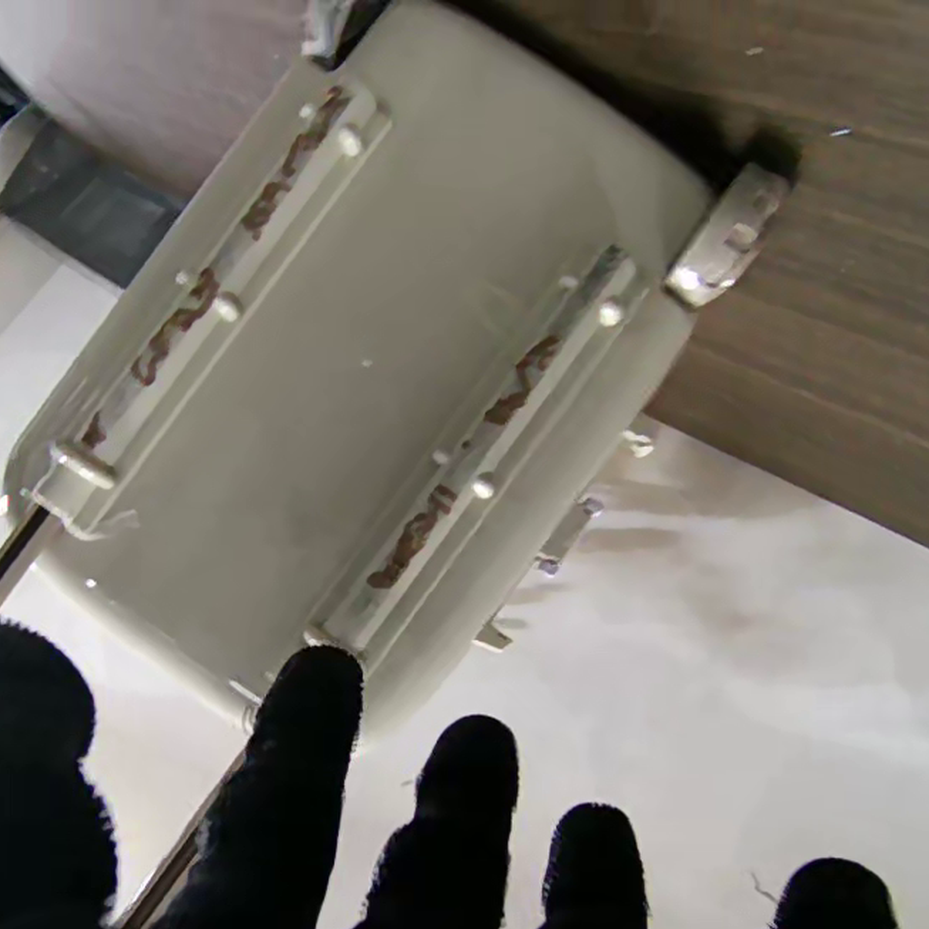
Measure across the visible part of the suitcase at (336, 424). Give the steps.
Physical span: about 24.4 cm
Edges: (165, 669), (575, 84)
Apparent span = sqrt((575 - 165)^2 + (669 - 84)^2) = 714 px
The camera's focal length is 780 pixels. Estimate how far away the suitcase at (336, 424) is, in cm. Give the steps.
Distance = focal length * physical span / apparent span = 780 * 24.4 / 714 = 26.7 cm
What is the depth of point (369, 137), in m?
0.26
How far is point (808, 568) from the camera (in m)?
0.45
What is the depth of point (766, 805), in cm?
41.6
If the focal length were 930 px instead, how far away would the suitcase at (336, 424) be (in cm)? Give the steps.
Distance = focal length * physical span / apparent span = 930 * 24.4 / 714 = 31.8 cm
